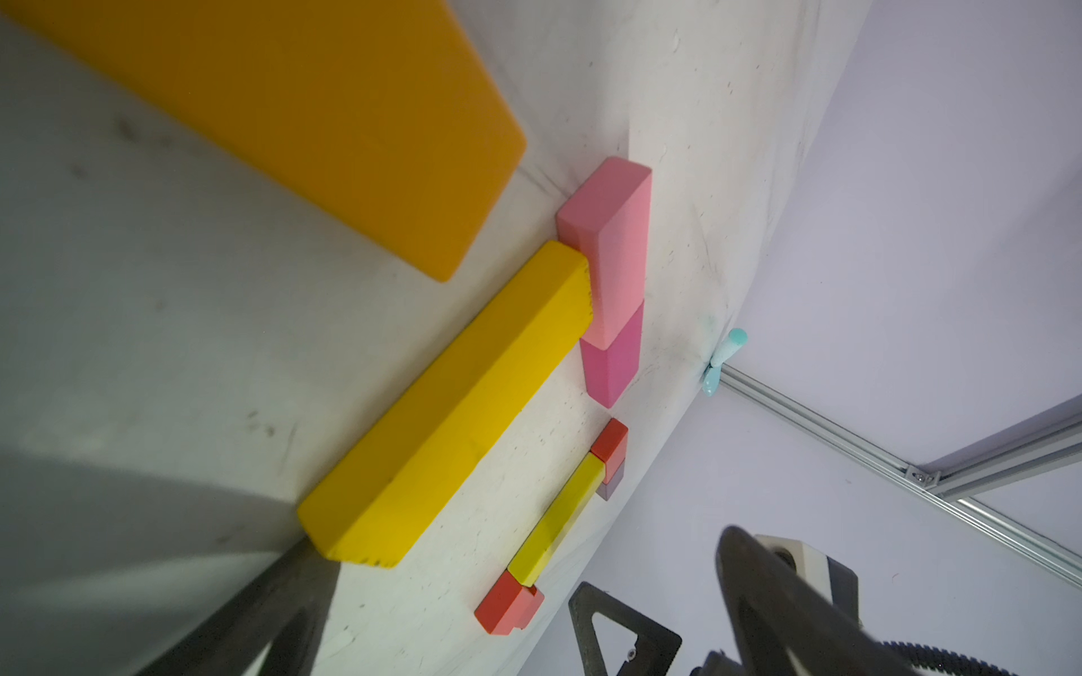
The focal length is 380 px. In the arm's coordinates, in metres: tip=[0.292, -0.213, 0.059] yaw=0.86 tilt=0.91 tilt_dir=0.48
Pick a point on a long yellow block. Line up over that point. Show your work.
Long yellow block: pixel (381, 496)
Going straight down, the gripper lands at: (462, 481)
Gap right in the picture ≈ -0.019 m
Gap up in the picture ≈ 0.021 m, ignoring height (the point only appears below the landing spot because of the viewpoint)
Picture right, in the arm's axes = (cos(yaw), sin(yaw)) = (cos(0.86), sin(0.86)) = (0.652, 0.758)
Picture up, in the arm's axes = (-sin(yaw), cos(yaw)) = (-0.758, 0.652)
Move = gap right × picture right + gap up × picture up = -0.019 × (0.652, 0.758) + 0.021 × (-0.758, 0.652) = (-0.028, -0.001) m
New position = tip + move = (0.292, -0.213) + (-0.028, -0.001) = (0.264, -0.214) m
Distance to move = √((-0.028)² + (-0.001)²) = 0.028 m
Already lined up (within 0.02 m)? 0.028 ≥ 0.02, so no
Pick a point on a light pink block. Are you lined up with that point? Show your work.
Light pink block: pixel (603, 221)
Going straight down, the gripper lands at: (462, 481)
Gap right in the picture ≈ 0.059 m
Gap up in the picture ≈ 0.051 m
Picture right, in the arm's axes = (cos(yaw), sin(yaw)) = (cos(0.86), sin(0.86)) = (0.652, 0.758)
Picture up, in the arm's axes = (-sin(yaw), cos(yaw)) = (-0.758, 0.652)
Move = gap right × picture right + gap up × picture up = 0.059 × (0.652, 0.758) + 0.051 × (-0.758, 0.652) = (0.000, 0.078) m
New position = tip + move = (0.292, -0.213) + (0.000, 0.078) = (0.292, -0.135) m
Distance to move = √(0.000² + 0.078²) = 0.078 m
Lined up (within 0.02 m)? 0.078 ≥ 0.02, so no
